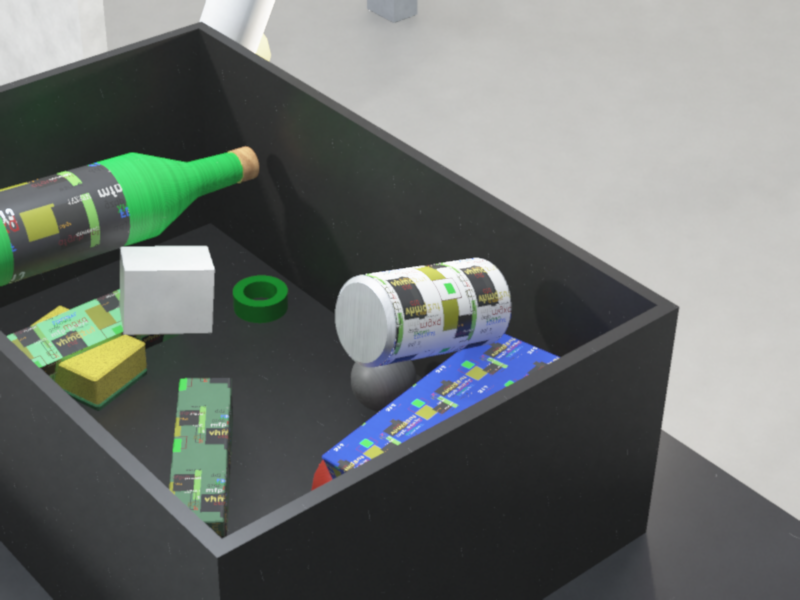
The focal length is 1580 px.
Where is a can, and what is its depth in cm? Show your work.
Location: (422, 311)
Edges: (336, 327), (509, 293)
Size in pixels = sqrt((509 - 336)^2 + (327 - 293)^2) = 176 px
Real size: about 13.2 cm
Distance from the camera = focal length * real size / size in pixels = 1580 * 13.2 / 176 = 118.5 cm
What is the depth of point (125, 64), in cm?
144.6
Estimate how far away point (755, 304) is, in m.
2.672
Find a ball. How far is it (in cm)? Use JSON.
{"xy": [382, 383], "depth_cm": 132.8}
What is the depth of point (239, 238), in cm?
157.2
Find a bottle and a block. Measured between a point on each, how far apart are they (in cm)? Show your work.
Bottle: pixel (104, 207), depth: about 132.5 cm
Block: pixel (166, 290), depth: about 134.4 cm
Offset across the image: about 8.5 cm
Depth offset = 134.4 - 132.5 = 1.9 cm
Total distance = sqrt(offset across the image^2 + depth offset^2) = sqrt(8.5^2 + 1.9^2) = 8.7 cm
